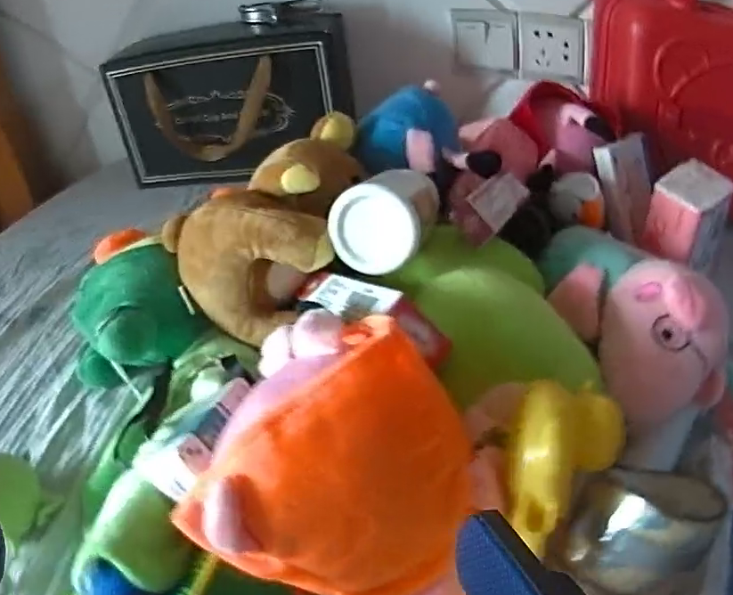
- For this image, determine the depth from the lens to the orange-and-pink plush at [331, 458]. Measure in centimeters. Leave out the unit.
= 18.1
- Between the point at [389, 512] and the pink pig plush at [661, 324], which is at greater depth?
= pink pig plush at [661, 324]
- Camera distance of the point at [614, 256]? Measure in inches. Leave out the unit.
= 13.7
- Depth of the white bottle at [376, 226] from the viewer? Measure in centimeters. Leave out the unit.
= 30.0
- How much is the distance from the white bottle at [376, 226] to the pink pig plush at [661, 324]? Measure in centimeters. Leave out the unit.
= 17.7
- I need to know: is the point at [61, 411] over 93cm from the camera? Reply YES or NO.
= NO
